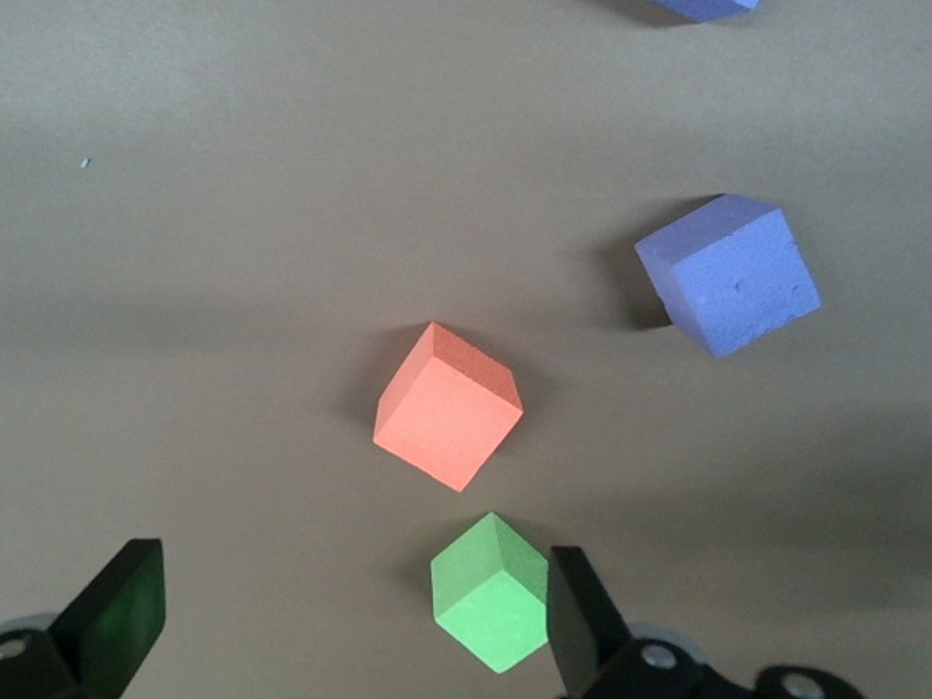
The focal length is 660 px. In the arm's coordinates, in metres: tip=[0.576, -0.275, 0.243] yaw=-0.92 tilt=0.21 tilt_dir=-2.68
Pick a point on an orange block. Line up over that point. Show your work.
Orange block: pixel (450, 406)
Where the gripper would land: (396, 312)
Gap right in the image: about 0.032 m
Gap up in the image: about -0.038 m
Image right, in the arm's axes = (cos(yaw), sin(yaw)) = (cos(-0.92), sin(-0.92)) = (0.606, -0.796)
Image up, in the arm's axes = (-sin(yaw), cos(yaw)) = (0.796, 0.606)
Move = gap right * image right + gap up * image up = 0.032 * (0.606, -0.796) + (-0.038) * (0.796, 0.606) = (-0.011, -0.049) m
Target = tip + move = (0.576, -0.275) + (-0.011, -0.049) = (0.565, -0.324) m
Distance to move = sqrt((-0.011)^2 + (-0.049)^2) = 0.050 m
Already lined up (within 0.02 m)? 0.050 >= 0.02, so no
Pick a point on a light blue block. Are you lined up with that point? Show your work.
Light blue block: pixel (727, 272)
Where the gripper would land: (396, 312)
Gap right in the image: about 0.169 m
Gap up in the image: about 0.036 m
Image right, in the arm's axes = (cos(yaw), sin(yaw)) = (cos(-0.92), sin(-0.92)) = (0.606, -0.796)
Image up, in the arm's axes = (-sin(yaw), cos(yaw)) = (0.796, 0.606)
Move = gap right * image right + gap up * image up = 0.169 * (0.606, -0.796) + 0.036 * (0.796, 0.606) = (0.131, -0.113) m
Target = tip + move = (0.576, -0.275) + (0.131, -0.113) = (0.707, -0.388) m
Distance to move = sqrt(0.131^2 + (-0.113)^2) = 0.173 m
Lined up (within 0.02 m)? 0.173 >= 0.02, so no
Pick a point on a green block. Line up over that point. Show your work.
Green block: pixel (487, 580)
Where the gripper would land: (396, 312)
Gap right in the image: about 0.054 m
Gap up in the image: about -0.154 m
Image right, in the arm's axes = (cos(yaw), sin(yaw)) = (cos(-0.92), sin(-0.92)) = (0.606, -0.796)
Image up, in the arm's axes = (-sin(yaw), cos(yaw)) = (0.796, 0.606)
Move = gap right * image right + gap up * image up = 0.054 * (0.606, -0.796) + (-0.154) * (0.796, 0.606) = (-0.090, -0.136) m
Target = tip + move = (0.576, -0.275) + (-0.090, -0.136) = (0.486, -0.411) m
Distance to move = sqrt((-0.090)^2 + (-0.136)^2) = 0.163 m
Already lined up (within 0.02 m)? 0.163 >= 0.02, so no
